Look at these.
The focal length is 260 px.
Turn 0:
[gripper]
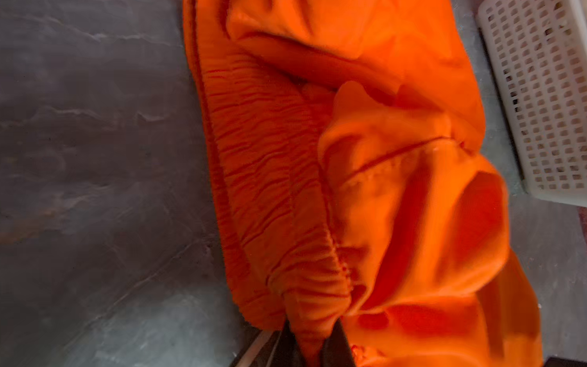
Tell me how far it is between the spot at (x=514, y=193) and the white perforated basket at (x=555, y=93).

~127 millimetres.

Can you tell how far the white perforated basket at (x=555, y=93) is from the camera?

~292 millimetres.

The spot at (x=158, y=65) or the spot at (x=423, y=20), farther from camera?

The spot at (x=423, y=20).

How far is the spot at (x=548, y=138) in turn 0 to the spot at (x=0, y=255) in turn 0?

~489 millimetres.

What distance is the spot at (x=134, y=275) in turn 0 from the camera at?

~129 millimetres.

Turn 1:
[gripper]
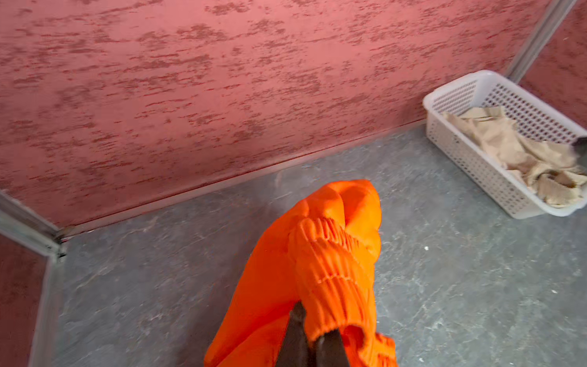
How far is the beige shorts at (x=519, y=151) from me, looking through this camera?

~589 millimetres.

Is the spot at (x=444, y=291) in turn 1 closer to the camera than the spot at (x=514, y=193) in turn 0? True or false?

False.

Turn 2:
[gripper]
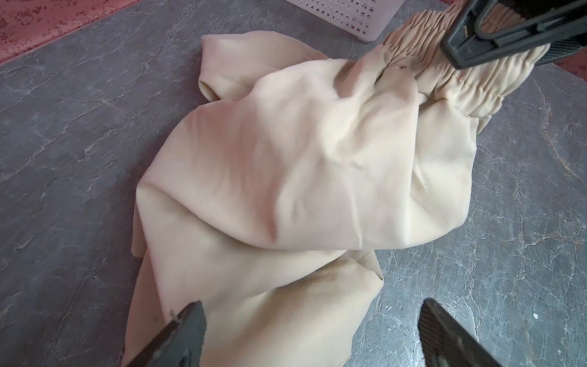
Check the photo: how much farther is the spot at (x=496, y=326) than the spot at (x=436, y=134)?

~95 millimetres.

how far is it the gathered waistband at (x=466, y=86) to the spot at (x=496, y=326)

~233 millimetres.

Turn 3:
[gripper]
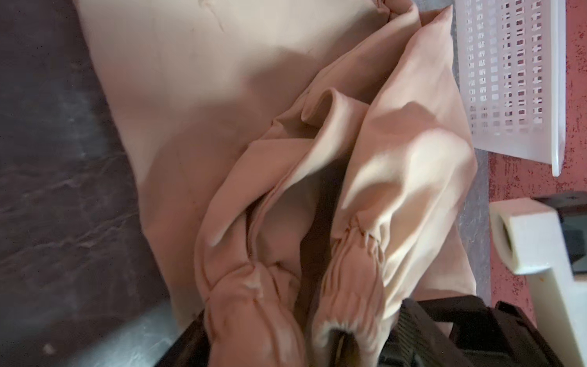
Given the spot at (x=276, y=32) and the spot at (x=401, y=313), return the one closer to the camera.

The spot at (x=401, y=313).

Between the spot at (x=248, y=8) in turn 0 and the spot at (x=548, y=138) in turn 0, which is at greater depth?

The spot at (x=548, y=138) in turn 0.

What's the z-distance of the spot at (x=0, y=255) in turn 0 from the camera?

~109 millimetres.

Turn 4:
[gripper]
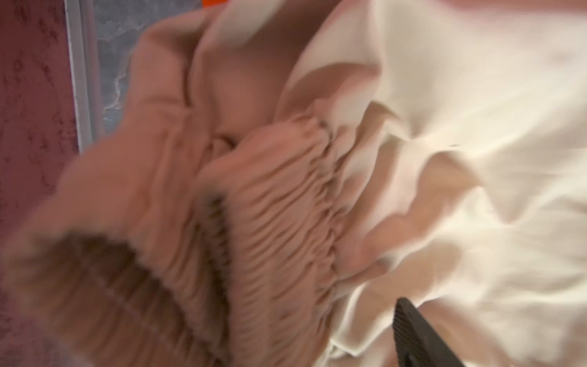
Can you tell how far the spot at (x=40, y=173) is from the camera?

~223 millimetres.

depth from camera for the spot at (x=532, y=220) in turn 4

~127 millimetres.

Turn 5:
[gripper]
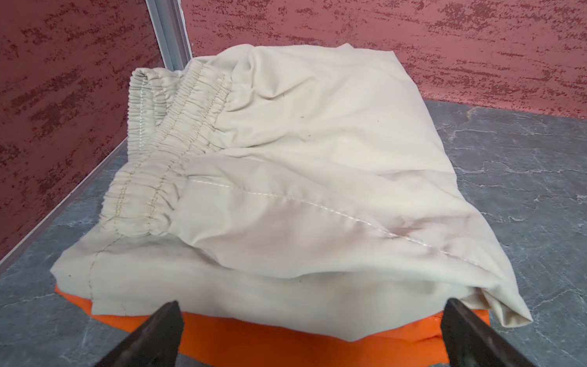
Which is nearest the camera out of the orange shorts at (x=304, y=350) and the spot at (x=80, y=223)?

The orange shorts at (x=304, y=350).

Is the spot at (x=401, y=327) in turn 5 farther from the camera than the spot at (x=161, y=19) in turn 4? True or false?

False.

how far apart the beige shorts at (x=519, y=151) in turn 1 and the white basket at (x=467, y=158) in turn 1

~151 millimetres.

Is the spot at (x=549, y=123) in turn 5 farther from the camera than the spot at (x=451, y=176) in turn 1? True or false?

False.

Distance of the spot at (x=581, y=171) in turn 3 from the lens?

~438 millimetres.

